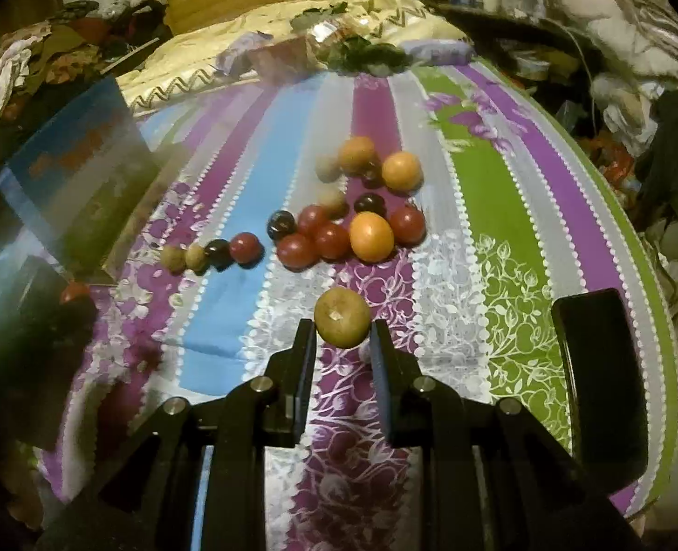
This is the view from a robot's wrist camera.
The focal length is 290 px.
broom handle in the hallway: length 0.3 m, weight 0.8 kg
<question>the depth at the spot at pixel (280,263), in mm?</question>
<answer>238 mm</answer>
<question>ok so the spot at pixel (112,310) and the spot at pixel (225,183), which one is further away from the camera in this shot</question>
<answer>the spot at pixel (225,183)</answer>
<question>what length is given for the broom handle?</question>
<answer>the broom handle's length is given as 0.3 m.</answer>
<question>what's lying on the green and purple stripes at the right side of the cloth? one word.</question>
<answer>phone</answer>
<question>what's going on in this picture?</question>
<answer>a black two-fingered gripper is reaching toward a round tan fruit on a colourful striped cloth, with more small round fruits behind it and clutter around the edges.</answer>
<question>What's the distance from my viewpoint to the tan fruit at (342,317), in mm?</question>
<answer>115 mm</answer>
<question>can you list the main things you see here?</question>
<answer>a black gripper, a bunch of small round fruits in different colours, a black phone, a blue box-like thing and a striped floral cloth.</answer>
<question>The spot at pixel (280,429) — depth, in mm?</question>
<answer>69 mm</answer>
